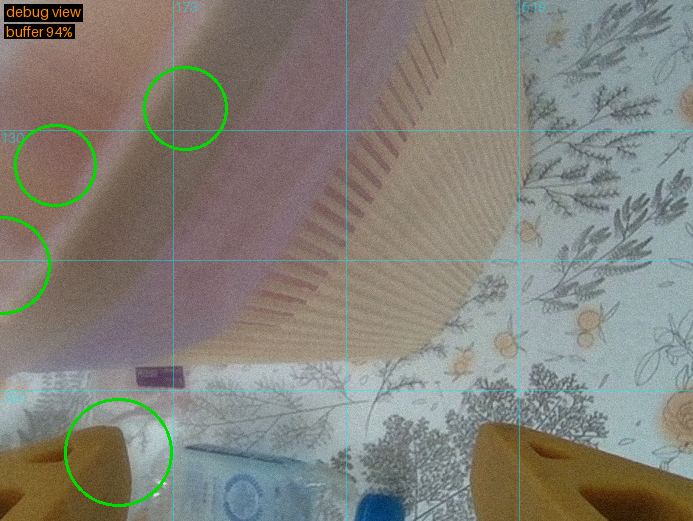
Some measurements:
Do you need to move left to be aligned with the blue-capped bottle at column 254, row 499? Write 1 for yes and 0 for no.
1
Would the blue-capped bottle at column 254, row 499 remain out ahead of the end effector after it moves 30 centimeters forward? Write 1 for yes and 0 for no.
0
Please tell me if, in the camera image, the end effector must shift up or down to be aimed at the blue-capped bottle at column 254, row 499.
down
